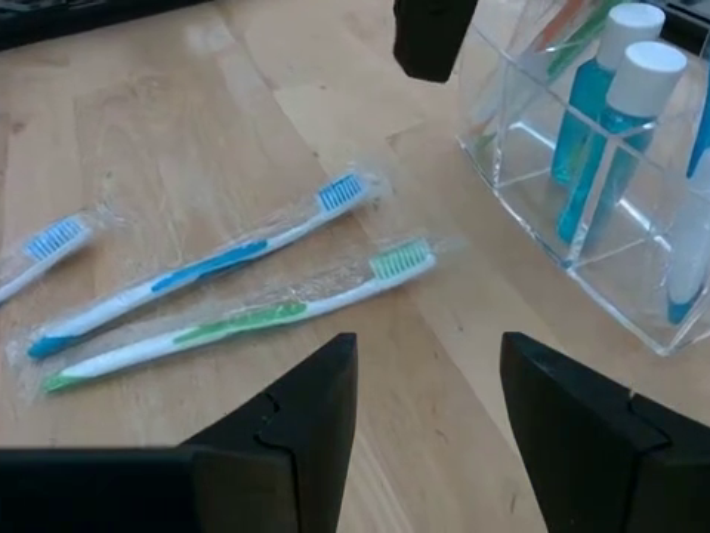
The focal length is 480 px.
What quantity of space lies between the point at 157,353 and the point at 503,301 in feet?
0.525

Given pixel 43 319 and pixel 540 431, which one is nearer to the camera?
pixel 540 431

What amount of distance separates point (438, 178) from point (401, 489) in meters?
0.177

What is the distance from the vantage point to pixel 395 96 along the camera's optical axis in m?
0.348

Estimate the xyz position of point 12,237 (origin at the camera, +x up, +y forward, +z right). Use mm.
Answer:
(17, 286, -197)

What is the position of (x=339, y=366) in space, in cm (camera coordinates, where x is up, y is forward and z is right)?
(-1.8, 8.5, -0.3)

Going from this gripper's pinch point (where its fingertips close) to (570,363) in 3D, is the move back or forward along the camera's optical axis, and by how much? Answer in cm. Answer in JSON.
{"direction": "back", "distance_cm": 2.3}

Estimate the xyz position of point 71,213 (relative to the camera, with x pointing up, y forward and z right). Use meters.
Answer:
(0.032, 0.296, -0.169)

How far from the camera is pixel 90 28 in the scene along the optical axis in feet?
1.564

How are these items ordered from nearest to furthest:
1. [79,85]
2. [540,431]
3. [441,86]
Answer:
[540,431] → [441,86] → [79,85]

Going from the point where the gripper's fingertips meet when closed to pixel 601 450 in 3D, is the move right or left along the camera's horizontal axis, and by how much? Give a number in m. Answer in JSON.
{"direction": "right", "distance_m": 0.017}

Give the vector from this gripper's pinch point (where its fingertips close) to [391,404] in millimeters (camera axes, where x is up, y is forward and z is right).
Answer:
(-38, 88, -2)

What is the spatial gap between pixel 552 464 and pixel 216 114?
1.109 ft

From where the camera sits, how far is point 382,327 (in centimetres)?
22.1

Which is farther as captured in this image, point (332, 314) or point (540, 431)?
point (332, 314)

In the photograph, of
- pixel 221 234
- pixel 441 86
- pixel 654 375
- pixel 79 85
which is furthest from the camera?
pixel 79 85

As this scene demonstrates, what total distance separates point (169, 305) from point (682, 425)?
8.88 inches

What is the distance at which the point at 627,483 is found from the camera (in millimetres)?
58

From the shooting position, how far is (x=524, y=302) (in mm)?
221

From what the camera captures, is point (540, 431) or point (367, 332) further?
point (367, 332)

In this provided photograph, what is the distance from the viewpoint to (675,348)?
0.644 feet

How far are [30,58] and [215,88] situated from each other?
0.200 m

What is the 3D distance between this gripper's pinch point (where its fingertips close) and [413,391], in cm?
9.7

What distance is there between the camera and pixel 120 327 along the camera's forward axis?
236 millimetres

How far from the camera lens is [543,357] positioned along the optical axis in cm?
8.7

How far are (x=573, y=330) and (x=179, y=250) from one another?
20.5 cm

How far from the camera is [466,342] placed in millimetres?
211
